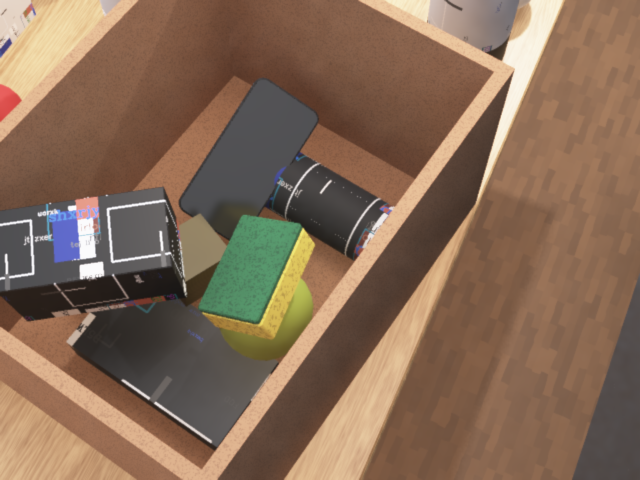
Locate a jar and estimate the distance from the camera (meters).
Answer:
(328, 206), 0.882 meters

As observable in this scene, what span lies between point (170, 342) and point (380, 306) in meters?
0.190

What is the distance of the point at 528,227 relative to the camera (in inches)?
69.16

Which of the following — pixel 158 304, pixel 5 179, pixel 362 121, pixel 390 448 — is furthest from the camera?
pixel 390 448

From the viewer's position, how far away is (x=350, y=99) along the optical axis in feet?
3.010

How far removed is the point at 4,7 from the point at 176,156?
242 millimetres

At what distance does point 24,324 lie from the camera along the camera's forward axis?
89.6 cm

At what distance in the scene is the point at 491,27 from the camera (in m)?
0.951

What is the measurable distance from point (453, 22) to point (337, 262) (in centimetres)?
26.4

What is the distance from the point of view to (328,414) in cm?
85.5

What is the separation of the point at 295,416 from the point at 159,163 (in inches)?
13.86

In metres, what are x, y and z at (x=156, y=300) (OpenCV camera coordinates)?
(-0.132, 0.049, 0.778)

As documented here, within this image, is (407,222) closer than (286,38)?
Yes

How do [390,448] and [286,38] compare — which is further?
[390,448]

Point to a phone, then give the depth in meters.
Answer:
[249,157], 0.890 meters

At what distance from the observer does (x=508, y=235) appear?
175.0 centimetres

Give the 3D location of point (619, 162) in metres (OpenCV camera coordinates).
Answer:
(0.563, -0.146, 1.817)

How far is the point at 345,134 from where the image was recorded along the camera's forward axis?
0.977m

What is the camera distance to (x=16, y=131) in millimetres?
740
